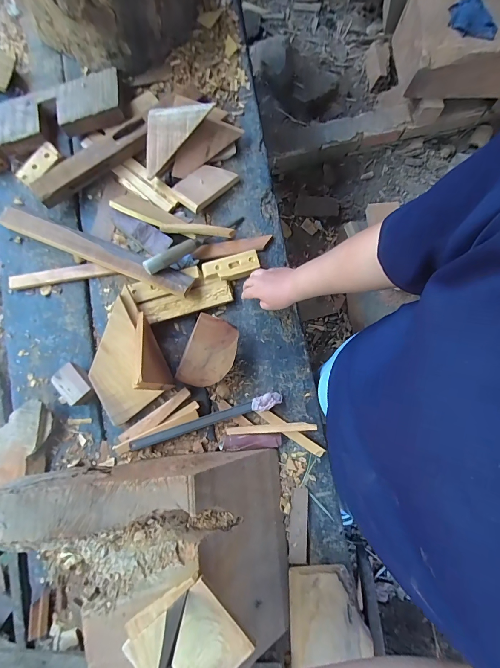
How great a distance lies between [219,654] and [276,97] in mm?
1767

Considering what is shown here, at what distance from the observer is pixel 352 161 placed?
135.6 cm

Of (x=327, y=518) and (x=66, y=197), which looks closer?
(x=327, y=518)

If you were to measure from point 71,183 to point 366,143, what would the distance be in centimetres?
114.1

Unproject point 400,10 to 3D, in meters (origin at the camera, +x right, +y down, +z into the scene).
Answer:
(0.556, -1.190, 1.181)

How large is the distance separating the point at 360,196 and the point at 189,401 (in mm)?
1164

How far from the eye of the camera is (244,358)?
26.65 inches

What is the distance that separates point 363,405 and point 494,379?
169 millimetres

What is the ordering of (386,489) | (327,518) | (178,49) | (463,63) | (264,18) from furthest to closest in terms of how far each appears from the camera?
(264,18), (463,63), (178,49), (327,518), (386,489)

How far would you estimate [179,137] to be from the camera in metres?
0.68

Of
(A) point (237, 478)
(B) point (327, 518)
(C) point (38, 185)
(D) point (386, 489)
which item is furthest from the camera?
(C) point (38, 185)

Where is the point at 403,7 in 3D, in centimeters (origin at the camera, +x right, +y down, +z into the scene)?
(55.7, -118.0, 116.0)

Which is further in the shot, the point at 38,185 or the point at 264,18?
the point at 264,18

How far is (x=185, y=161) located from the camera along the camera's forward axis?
721 mm

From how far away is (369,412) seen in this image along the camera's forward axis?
30.7 centimetres

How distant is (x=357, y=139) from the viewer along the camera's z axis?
1267mm

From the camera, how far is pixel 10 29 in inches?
31.65

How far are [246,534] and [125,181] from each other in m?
0.76

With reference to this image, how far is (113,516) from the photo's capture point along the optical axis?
1.606 feet

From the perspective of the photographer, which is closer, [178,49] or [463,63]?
[178,49]

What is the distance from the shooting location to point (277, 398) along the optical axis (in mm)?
639

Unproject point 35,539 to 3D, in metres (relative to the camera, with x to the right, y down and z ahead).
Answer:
(-0.331, 0.318, 0.490)

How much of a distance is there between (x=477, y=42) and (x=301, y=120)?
629 millimetres
